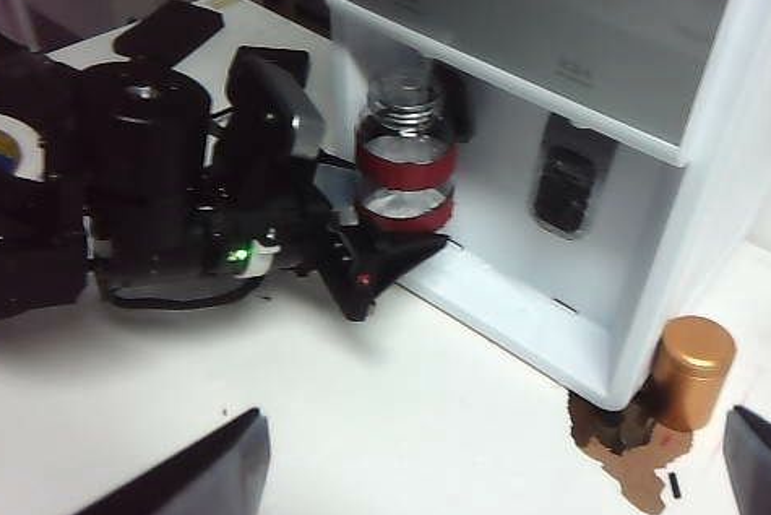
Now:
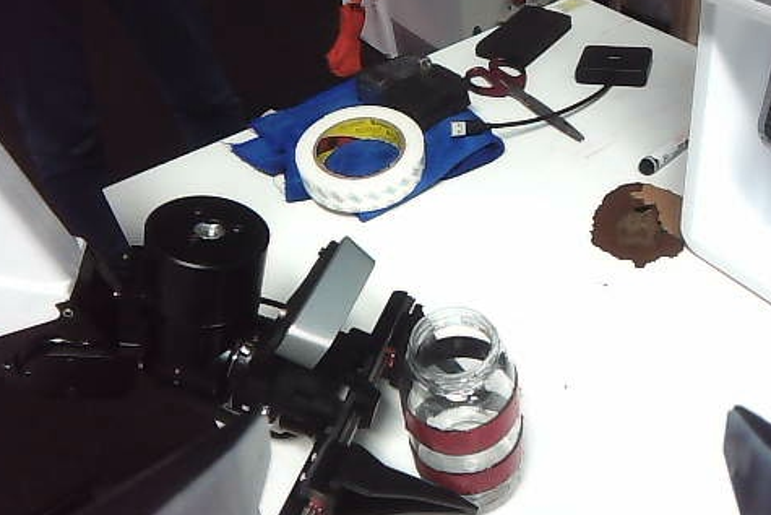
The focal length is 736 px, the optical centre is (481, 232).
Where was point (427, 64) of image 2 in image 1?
[46, 61]
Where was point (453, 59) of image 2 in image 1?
[82, 56]
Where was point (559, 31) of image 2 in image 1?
[209, 30]
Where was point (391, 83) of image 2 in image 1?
[0, 83]
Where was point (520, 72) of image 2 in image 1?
hidden
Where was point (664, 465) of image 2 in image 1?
[327, 480]
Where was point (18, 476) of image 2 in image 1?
out of view
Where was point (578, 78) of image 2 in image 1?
hidden
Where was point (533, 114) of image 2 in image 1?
hidden
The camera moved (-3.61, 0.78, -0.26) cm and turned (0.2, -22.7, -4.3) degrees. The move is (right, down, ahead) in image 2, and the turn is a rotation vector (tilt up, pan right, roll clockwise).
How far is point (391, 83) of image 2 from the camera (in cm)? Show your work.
Match in image 1: (0, 83)
Lens distortion: small
With the camera's turn undone = (0, 83) rotated by (-0.2, 22.7, 4.3) degrees = (355, 87)
Disparity in x = 355 − 391 = -36 px
Pixels from centre = 355 − 481 = -126 px
Depth = (focal length × move right − pixels from centre × move ahead) / disparity = (736 × (-3.61) − (-126) × (-0.26)) / (-36) = (-2656.96 − 32.76) / (-36) = -2689.72 / (-36) = 74.7 cm
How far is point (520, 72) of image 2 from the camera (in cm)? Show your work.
Match in image 1: hidden, so can't triangulate
Depth ≈ 82.8 cm
